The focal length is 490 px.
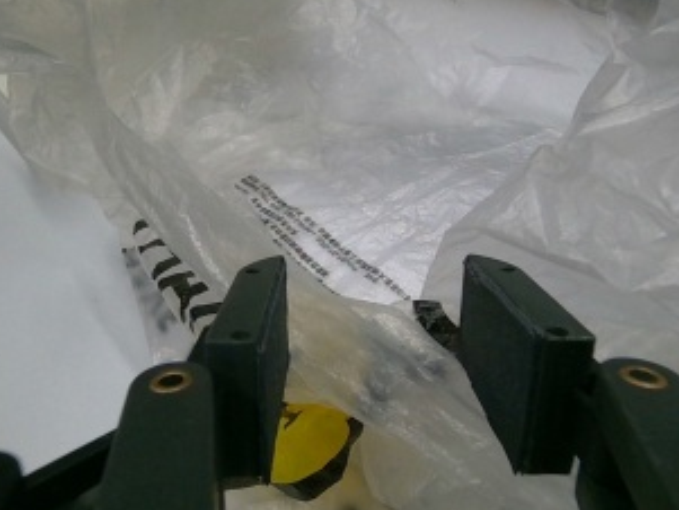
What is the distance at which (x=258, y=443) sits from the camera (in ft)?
0.23

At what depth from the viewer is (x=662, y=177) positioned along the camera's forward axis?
0.23 m

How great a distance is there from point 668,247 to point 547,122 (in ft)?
0.33

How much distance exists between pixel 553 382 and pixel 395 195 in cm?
17.9

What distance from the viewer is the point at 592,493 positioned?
67mm

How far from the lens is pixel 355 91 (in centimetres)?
25.7

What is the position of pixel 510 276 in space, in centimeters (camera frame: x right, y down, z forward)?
(3.2, 0.4, 9.2)

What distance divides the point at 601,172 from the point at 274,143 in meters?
0.16

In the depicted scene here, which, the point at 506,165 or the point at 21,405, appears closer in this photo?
the point at 21,405

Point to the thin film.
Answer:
(364, 317)

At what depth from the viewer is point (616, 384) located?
0.213 feet

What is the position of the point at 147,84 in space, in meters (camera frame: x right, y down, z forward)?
(-0.084, -0.075, 0.213)

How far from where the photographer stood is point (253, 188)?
0.25 metres

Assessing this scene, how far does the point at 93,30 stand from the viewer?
7.64 inches

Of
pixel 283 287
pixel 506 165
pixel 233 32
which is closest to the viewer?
pixel 283 287

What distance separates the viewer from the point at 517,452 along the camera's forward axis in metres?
0.08

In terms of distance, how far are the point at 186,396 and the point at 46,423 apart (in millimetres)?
143

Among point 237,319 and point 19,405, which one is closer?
point 237,319
